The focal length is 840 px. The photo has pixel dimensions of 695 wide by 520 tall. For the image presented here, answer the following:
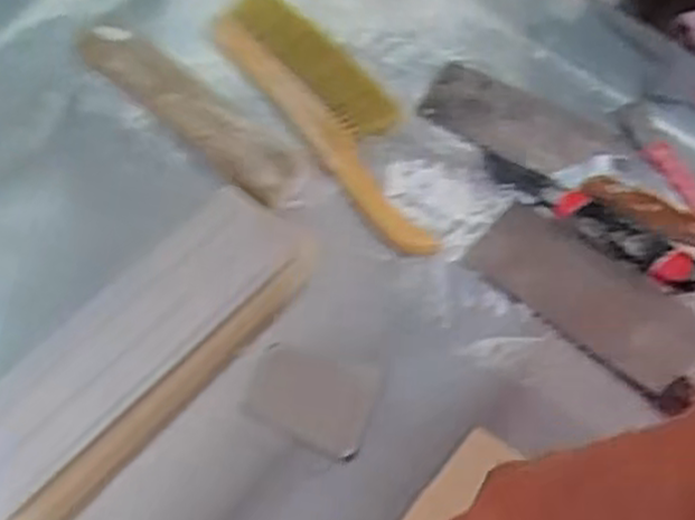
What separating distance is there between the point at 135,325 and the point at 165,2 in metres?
0.427

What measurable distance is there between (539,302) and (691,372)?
0.457ft

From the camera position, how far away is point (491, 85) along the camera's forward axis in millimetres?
890

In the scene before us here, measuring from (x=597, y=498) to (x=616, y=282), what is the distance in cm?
44.9

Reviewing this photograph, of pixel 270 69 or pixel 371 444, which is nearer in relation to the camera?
pixel 371 444

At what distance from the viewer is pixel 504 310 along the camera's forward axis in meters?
0.748

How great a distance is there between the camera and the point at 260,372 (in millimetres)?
685

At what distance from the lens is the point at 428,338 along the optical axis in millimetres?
728

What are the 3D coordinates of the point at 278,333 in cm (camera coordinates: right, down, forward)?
(-5.8, 6.2, 70.6)

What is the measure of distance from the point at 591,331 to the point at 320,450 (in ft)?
0.864

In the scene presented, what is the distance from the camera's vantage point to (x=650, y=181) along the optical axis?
2.719 ft

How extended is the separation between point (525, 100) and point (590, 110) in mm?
71

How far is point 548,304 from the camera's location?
75.8 centimetres

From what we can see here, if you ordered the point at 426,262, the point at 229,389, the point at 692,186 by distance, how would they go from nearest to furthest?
the point at 229,389 < the point at 426,262 < the point at 692,186

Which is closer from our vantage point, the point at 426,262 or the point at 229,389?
the point at 229,389

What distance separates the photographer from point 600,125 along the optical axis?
857mm

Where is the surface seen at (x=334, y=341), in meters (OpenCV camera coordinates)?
(-0.011, 0.069, 0.716)

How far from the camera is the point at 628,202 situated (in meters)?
0.791

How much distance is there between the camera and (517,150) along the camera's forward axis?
835 millimetres

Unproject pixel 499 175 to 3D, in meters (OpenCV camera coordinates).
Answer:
(0.149, -0.084, 0.825)

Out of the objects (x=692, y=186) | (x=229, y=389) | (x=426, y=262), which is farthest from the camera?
(x=692, y=186)

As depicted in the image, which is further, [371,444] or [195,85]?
[195,85]

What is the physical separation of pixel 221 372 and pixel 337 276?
0.439ft
